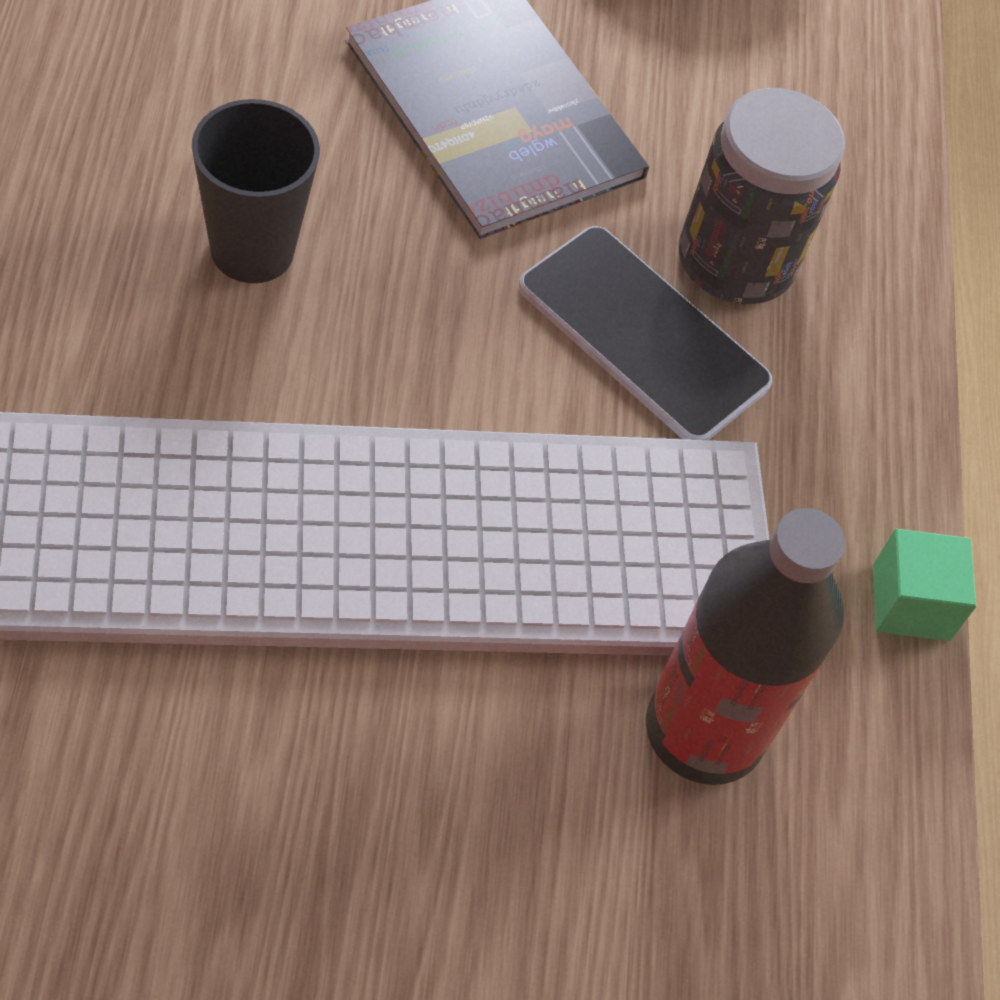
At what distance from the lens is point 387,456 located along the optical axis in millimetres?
1014

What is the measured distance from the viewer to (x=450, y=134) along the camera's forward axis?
114.5 cm

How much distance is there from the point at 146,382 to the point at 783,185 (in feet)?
1.203

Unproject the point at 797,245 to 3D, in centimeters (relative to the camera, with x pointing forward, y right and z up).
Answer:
(107.8, 17.1, 14.6)

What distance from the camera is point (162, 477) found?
38.92 inches

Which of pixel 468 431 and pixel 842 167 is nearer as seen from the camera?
pixel 468 431

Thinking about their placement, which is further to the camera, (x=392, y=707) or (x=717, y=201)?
(x=717, y=201)

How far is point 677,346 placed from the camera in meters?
1.090

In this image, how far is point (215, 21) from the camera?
1183 mm

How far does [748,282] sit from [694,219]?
0.048 metres

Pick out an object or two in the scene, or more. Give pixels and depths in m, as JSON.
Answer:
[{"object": "jar", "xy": [761, 195], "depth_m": 1.038}, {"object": "cube", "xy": [923, 585], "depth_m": 0.988}]

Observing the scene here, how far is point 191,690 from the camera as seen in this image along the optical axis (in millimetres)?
947

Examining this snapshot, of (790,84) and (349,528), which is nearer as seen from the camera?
(349,528)

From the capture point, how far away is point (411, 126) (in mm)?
1152

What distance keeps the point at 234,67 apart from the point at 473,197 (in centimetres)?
17.8

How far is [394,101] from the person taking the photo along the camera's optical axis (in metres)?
1.160

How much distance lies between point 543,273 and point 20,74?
0.342 m

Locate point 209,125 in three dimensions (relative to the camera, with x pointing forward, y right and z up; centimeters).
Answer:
(102.8, -15.9, 20.5)
